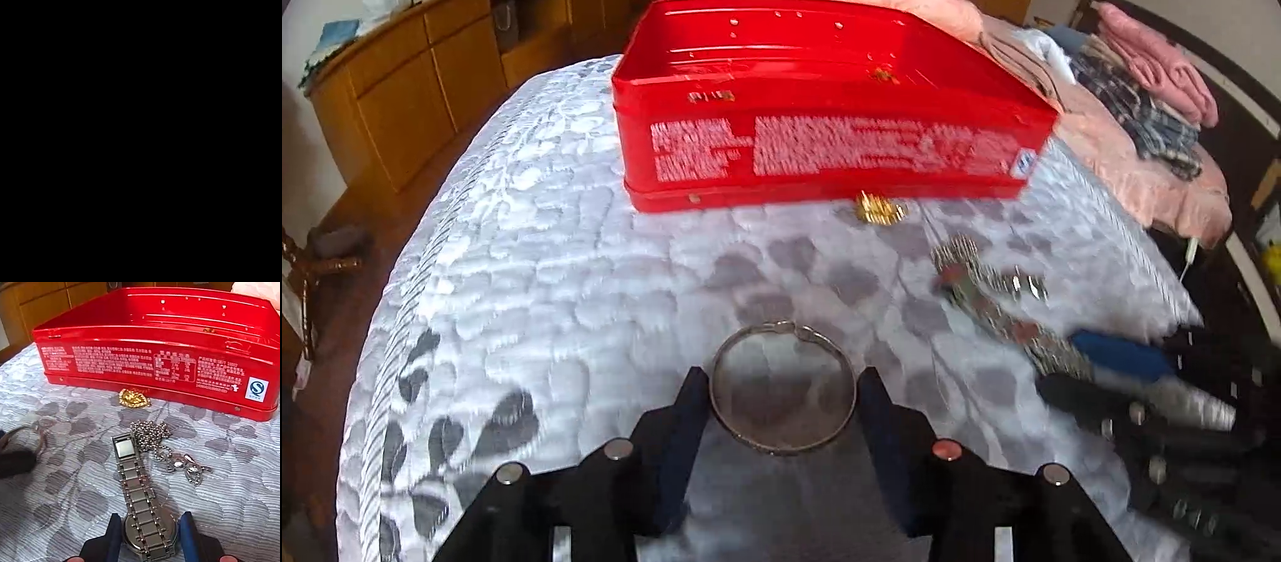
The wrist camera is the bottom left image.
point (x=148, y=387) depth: 7.8 inches.
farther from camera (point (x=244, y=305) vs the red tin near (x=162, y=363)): Point (x=244, y=305).
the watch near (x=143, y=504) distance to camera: 4.8 inches.
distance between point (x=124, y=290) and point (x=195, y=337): 10.7 inches.
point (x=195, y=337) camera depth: 6.0 inches.
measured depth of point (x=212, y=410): 7.4 inches.
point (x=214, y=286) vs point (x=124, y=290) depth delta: 118.8 inches.
